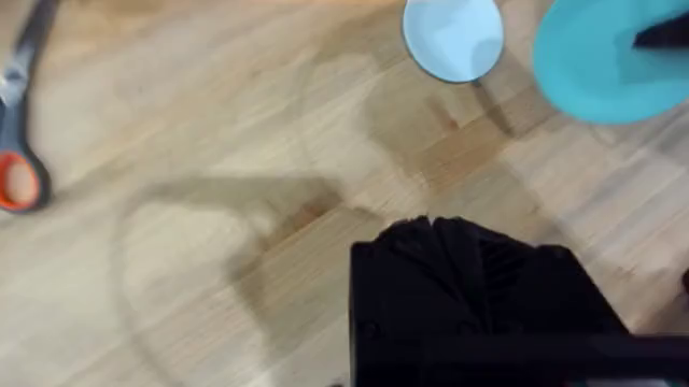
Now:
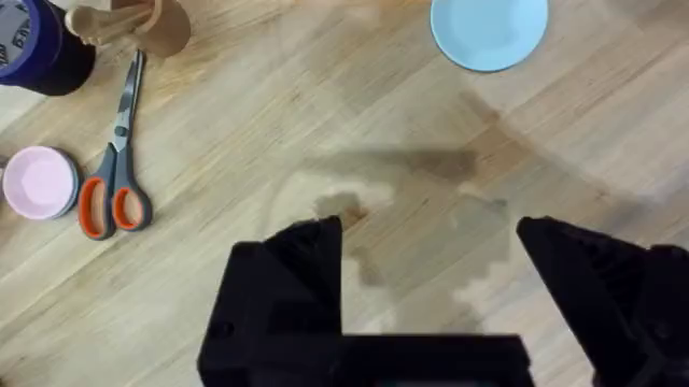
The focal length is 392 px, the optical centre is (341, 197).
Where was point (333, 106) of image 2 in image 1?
[297, 91]
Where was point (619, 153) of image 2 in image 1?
[551, 173]
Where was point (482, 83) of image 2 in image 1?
[446, 91]
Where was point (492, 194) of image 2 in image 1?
[448, 200]
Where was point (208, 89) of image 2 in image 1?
[147, 47]
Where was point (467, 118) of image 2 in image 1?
[430, 124]
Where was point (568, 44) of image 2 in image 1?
[516, 70]
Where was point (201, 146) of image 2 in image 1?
[131, 113]
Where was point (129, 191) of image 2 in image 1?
[18, 158]
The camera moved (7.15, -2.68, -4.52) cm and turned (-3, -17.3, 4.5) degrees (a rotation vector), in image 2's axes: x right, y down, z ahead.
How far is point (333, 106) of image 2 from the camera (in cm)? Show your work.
Match in image 1: (297, 91)
Lens distortion: small
Corrected for the turn = (297, 91) rotated by (3, 17.3, -4.5) degrees = (407, 67)
Shift in x = 407 - 333 = 74 px
Pixels from centre = 407 - 341 = 66 px
Depth = (focal length * move right - pixels from centre * move ahead) / shift = (392 * 7.15 - 66 * (-4.52)) / 74 = (2802.8 - (-298.32)) / 74 = 3101.12 / 74 = 41.9 cm
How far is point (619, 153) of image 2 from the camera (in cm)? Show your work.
Match in image 1: (551, 173)
Lens distortion: small
Corrected for the turn = (551, 173) rotated by (3, 17.3, -4.5) degrees = (737, 117)
Shift in x = 737 - 619 = 118 px
Pixels from centre = 737 - 341 = 396 px
Depth = (focal length * move right - pixels from centre * move ahead) / shift = (392 * 7.15 - 396 * (-4.52)) / 118 = (2802.8 - (-1789.92)) / 118 = 4592.72 / 118 = 38.9 cm
